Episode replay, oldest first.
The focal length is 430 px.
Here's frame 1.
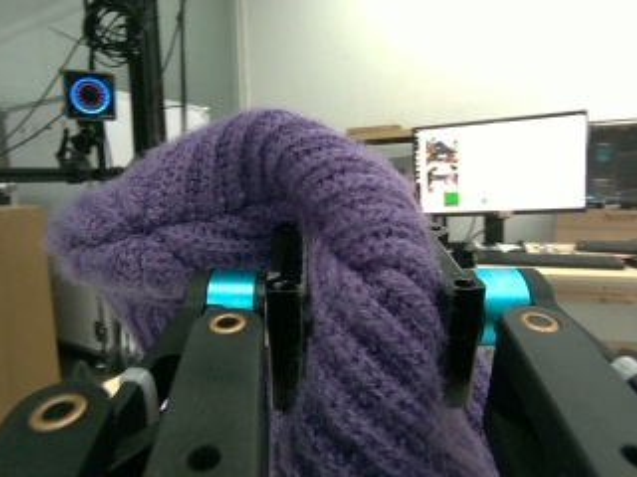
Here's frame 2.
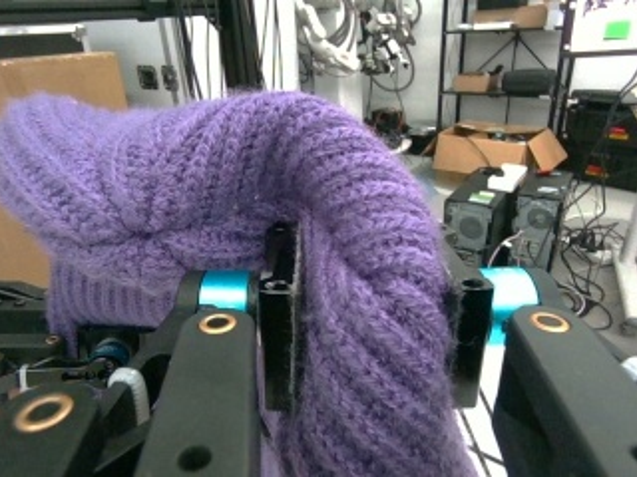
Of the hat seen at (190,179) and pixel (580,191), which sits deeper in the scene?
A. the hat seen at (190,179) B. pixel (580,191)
B. pixel (580,191)
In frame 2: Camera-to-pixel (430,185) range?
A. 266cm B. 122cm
A. 266cm
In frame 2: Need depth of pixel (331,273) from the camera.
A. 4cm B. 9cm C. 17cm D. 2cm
B. 9cm
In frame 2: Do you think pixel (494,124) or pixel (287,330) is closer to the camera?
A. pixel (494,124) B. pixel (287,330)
B. pixel (287,330)
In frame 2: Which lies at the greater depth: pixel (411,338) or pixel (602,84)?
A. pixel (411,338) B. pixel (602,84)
B. pixel (602,84)
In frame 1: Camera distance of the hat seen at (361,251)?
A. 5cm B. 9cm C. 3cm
B. 9cm
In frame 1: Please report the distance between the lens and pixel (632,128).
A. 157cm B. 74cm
A. 157cm
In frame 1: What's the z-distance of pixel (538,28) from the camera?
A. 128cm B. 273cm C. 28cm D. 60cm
B. 273cm
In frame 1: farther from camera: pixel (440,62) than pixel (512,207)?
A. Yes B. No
A. Yes
